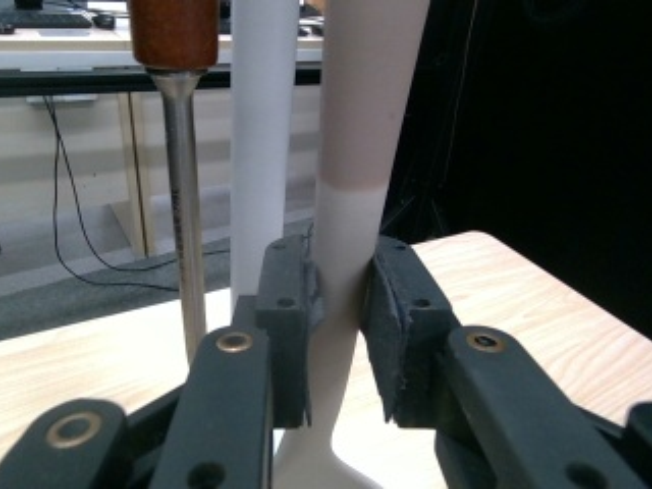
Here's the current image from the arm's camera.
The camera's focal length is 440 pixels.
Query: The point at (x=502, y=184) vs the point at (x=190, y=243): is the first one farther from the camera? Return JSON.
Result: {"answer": true}
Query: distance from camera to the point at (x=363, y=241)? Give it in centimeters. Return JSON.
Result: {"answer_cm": 9.1}
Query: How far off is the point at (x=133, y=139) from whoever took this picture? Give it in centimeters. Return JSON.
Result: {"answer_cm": 130.2}
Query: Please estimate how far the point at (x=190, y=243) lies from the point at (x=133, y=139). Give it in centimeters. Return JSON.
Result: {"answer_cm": 134.2}
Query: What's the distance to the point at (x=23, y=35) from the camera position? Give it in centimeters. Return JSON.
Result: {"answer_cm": 106.8}
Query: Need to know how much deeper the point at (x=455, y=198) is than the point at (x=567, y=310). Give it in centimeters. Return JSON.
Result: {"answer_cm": 104.8}
